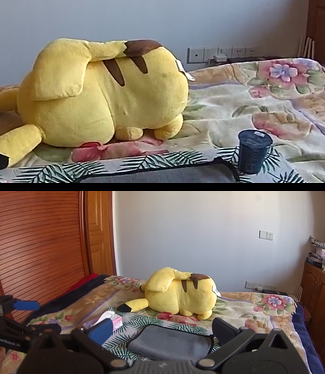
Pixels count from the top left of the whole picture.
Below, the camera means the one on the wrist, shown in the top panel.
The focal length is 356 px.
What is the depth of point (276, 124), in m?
0.794
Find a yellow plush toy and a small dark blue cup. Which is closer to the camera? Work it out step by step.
Yellow plush toy: pixel (106, 100), depth ≈ 72.8 cm
Small dark blue cup: pixel (254, 152), depth ≈ 58.6 cm
Compare the depths: 58.6 < 72.8
Closer to the camera: small dark blue cup
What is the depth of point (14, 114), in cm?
86.5
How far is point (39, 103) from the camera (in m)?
0.687
